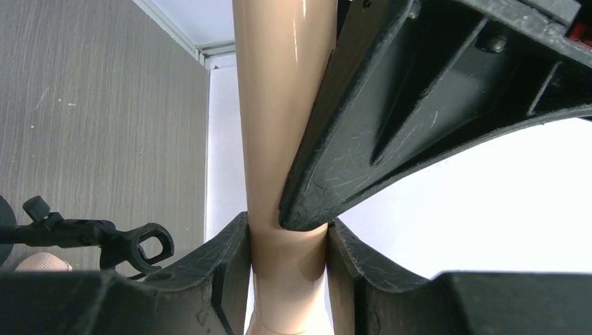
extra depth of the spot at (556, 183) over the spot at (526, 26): 53.9 cm.
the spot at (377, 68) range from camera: 7.7 cm.
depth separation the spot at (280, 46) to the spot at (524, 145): 54.1 cm.
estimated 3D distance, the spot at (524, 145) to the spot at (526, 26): 71.2 cm.
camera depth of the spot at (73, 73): 43.6 cm.
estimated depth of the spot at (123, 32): 53.9 cm.
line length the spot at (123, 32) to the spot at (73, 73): 15.0 cm.
